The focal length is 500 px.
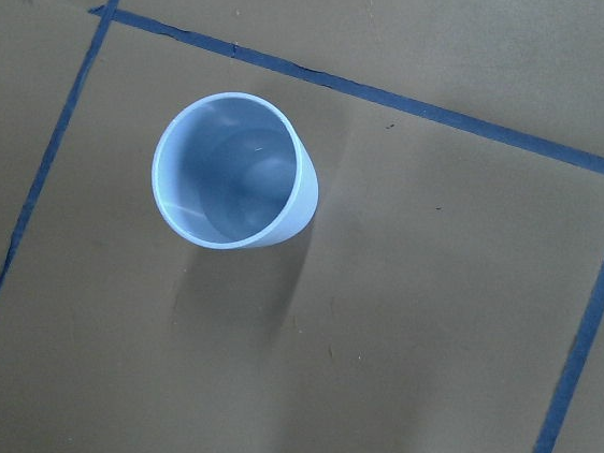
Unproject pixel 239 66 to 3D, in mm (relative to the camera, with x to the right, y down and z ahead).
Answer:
(-46, -118, 363)

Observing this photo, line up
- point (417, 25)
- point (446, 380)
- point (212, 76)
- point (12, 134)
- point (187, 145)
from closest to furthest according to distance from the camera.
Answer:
point (187, 145)
point (446, 380)
point (417, 25)
point (212, 76)
point (12, 134)

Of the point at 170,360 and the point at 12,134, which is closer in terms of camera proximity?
the point at 170,360

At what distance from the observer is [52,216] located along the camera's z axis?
385mm

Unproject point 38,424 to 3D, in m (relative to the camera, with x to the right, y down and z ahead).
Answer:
(-0.194, 0.146, 0.373)

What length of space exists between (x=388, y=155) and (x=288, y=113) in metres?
0.077

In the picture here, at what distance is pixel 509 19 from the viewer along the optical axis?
324 mm

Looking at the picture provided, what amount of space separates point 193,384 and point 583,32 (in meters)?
0.350

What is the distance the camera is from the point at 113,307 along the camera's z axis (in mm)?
368

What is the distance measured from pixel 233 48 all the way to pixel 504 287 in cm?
25.2

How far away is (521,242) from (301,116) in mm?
169

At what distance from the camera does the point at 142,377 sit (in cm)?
35.8

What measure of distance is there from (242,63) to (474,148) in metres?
0.175

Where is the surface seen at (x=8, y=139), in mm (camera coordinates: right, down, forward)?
(-234, -70, 400)

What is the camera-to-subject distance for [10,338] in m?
0.384

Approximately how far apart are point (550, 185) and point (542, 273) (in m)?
0.056

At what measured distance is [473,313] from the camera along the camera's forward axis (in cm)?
31.3

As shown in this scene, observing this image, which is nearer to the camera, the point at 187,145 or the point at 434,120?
the point at 187,145

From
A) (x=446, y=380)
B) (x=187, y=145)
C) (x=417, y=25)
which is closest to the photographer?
(x=187, y=145)

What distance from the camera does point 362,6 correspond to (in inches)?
13.65

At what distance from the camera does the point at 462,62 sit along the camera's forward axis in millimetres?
328

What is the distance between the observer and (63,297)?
0.377m

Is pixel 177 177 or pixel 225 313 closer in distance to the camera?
pixel 177 177
